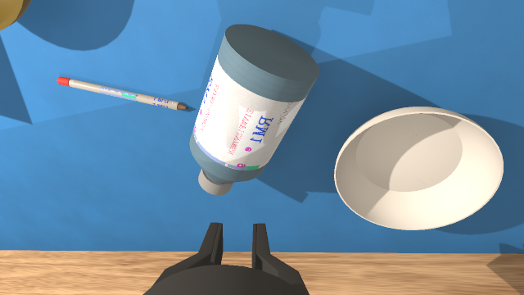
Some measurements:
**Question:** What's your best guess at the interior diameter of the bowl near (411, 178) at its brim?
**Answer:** 10.6 cm

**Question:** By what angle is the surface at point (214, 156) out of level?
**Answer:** 11 deg

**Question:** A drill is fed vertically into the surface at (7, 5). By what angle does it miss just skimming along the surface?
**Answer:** 44 deg

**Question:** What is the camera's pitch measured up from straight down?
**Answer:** 38 deg

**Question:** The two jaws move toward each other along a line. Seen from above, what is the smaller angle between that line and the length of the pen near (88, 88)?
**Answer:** 5 deg

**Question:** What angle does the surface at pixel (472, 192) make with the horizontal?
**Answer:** 65 deg

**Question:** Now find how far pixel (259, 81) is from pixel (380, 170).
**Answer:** 14.2 cm

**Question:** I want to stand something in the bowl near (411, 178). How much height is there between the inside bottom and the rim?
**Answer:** 2.7 cm

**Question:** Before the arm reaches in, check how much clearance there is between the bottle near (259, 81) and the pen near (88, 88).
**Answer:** 2.4 cm

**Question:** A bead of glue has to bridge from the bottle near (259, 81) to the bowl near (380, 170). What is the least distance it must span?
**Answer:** 4.1 cm

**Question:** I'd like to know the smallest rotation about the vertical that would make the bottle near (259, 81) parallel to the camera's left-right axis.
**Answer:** 67 deg

